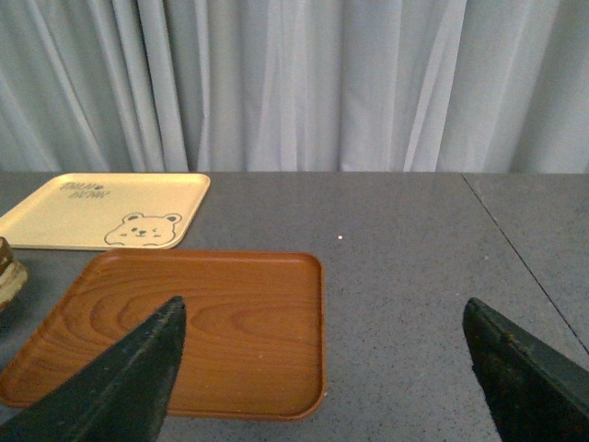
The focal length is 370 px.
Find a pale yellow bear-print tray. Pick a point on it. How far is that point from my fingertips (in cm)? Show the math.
Where the fingertips would meet: pixel (323, 307), depth ≈ 10.0 cm
Pale yellow bear-print tray: pixel (78, 211), depth ≈ 61.1 cm
Ahead = object depth - fingertip depth = 61.1 - 10.0 = 51.1 cm
Right of the fingertips ≈ -37.1 cm
Down from the fingertips ≈ -4.6 cm
Total distance = √(ahead² + right² + down²) = √(51.1² + (-37.1)² + (-4.6)²) = 63.3 cm
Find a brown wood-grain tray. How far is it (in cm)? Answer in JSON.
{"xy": [252, 364], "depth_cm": 36.0}
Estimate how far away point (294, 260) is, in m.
0.488
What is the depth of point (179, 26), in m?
0.584
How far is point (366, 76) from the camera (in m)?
0.588
